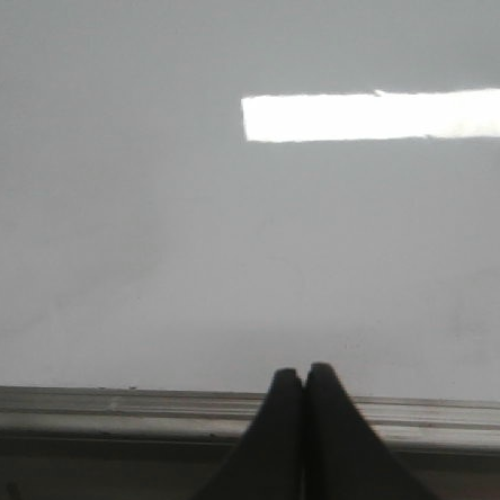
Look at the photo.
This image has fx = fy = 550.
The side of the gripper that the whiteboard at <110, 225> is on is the left.
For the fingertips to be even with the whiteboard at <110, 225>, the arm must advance 15 centimetres.
